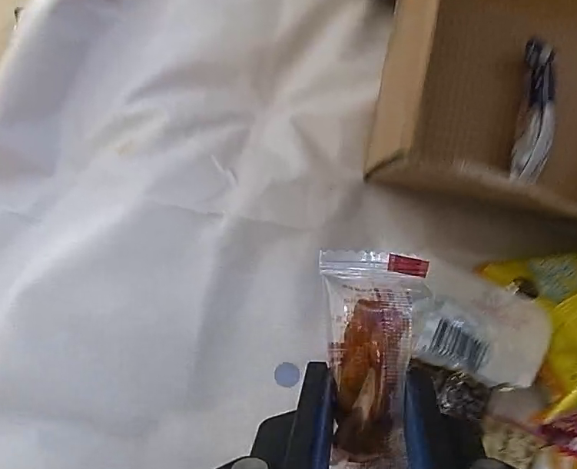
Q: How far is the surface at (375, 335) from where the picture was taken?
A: 0.114 m.
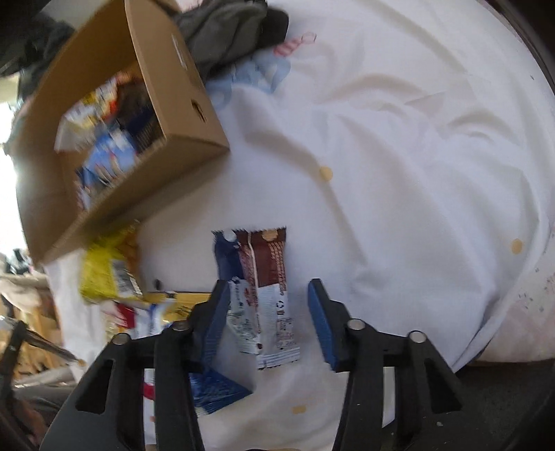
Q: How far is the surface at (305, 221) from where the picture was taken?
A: 0.139 m.
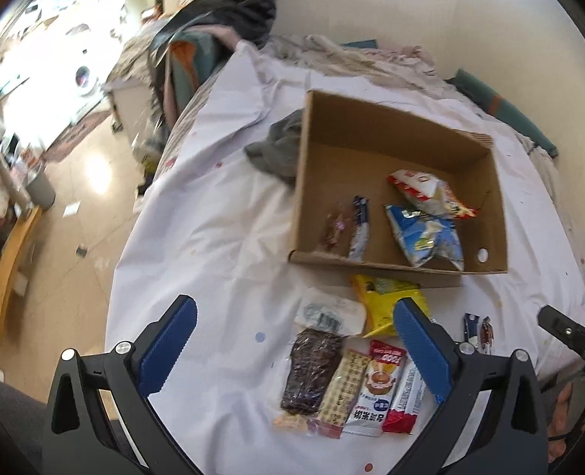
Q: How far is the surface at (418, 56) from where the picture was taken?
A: 0.983 m.
